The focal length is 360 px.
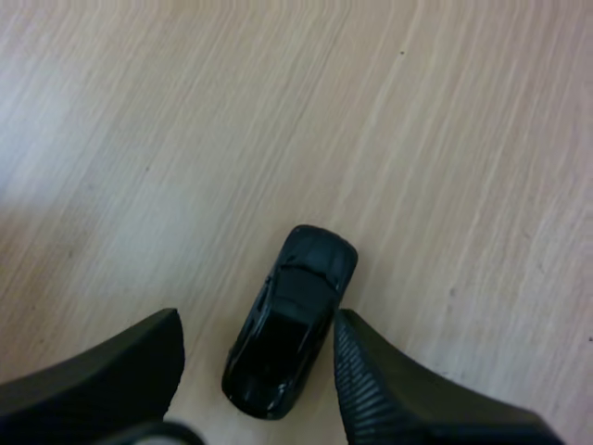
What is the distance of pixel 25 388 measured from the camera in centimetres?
6.9

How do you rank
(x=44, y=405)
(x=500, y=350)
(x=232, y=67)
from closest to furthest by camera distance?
(x=44, y=405) < (x=500, y=350) < (x=232, y=67)

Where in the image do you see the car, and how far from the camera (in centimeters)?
[289, 320], 12.0 centimeters

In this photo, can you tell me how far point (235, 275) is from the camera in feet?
0.468

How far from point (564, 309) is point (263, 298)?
114mm

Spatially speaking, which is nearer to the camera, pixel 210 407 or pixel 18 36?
pixel 210 407

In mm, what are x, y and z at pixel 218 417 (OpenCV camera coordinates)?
(-30, 72, 134)

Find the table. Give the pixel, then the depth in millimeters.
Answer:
(417,139), 148 millimeters

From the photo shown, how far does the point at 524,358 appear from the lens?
0.437 ft

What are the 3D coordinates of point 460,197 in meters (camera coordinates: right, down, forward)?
(0.065, -0.012, 0.144)

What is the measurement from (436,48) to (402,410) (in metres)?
0.149

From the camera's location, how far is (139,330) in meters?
0.101

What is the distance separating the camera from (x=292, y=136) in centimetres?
15.1

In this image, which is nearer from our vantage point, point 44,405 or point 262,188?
point 44,405

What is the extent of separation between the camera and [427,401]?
0.209 ft

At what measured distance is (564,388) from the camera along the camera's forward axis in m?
0.131

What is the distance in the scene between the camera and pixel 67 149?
0.506 ft

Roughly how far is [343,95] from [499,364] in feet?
0.403

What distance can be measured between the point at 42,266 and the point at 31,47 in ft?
0.331
